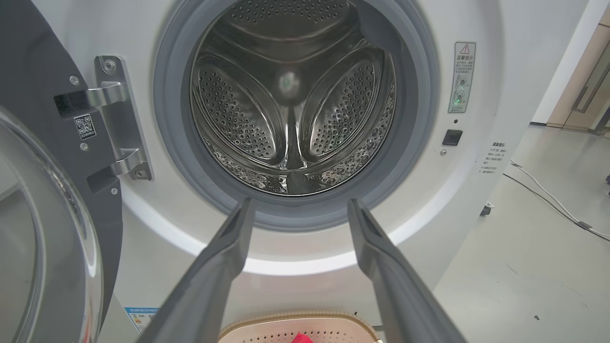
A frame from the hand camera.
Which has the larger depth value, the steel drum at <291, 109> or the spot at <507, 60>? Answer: steel drum at <291, 109>
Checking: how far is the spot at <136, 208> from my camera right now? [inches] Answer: 10.7
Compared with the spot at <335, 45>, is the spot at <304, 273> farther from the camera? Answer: No
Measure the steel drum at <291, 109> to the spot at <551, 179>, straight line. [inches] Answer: 63.1
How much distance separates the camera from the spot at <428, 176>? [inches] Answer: 12.3
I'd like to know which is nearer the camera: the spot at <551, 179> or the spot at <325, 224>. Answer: spot at <325, 224>
